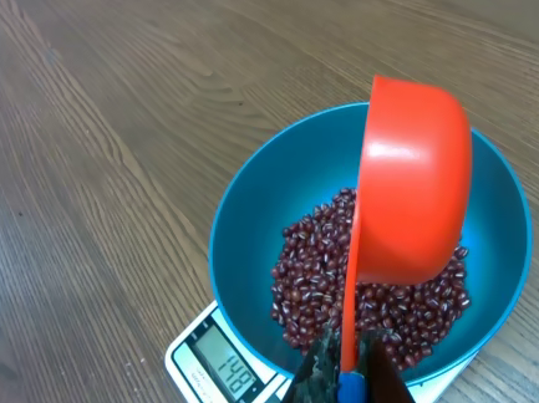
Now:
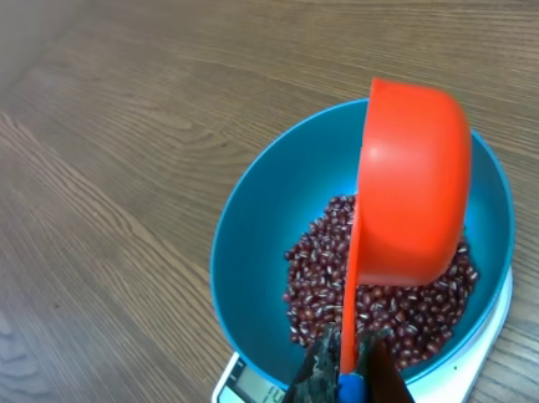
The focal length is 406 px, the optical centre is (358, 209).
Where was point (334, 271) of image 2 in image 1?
[330, 260]
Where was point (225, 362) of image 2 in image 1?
[189, 319]
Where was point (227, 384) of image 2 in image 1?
[186, 342]
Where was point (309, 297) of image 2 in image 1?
[299, 279]
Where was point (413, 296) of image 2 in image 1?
[404, 306]
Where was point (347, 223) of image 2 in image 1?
[352, 216]
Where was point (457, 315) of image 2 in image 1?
[440, 335]
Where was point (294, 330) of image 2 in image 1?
[276, 307]
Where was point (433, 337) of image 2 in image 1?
[412, 351]
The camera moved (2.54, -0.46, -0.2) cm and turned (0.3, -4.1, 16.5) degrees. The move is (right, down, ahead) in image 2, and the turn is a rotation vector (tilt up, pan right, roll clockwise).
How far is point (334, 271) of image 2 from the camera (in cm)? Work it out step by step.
Same point in image 1: (330, 260)
Lens distortion: small
With the camera's turn undone = (330, 260) rotated by (-0.3, 4.1, -16.5) degrees = (375, 264)
Shift in x = 375 - 334 = 41 px
Pixels from centre = 375 - 358 = 17 px
Depth = (focal length * move right - pixels from centre * move ahead) / shift = (406 * 2.54 - 17 * (-0.2)) / 41 = (1031.24 - (-3.4)) / 41 = 1034.64 / 41 = 25.2 cm
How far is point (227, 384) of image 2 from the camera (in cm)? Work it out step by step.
Same point in image 1: (186, 342)
Lens distortion: small
With the camera's turn undone = (186, 342) rotated by (-0.3, 4.1, -16.5) degrees = (262, 380)
Shift in x = 262 - 227 = 35 px
Pixels from centre = 262 - 358 = -96 px
Depth = (focal length * move right - pixels from centre * move ahead) / shift = (406 * 2.54 - (-96) * (-0.2)) / 35 = (1031.24 - 19.2) / 35 = 1012.04 / 35 = 28.9 cm
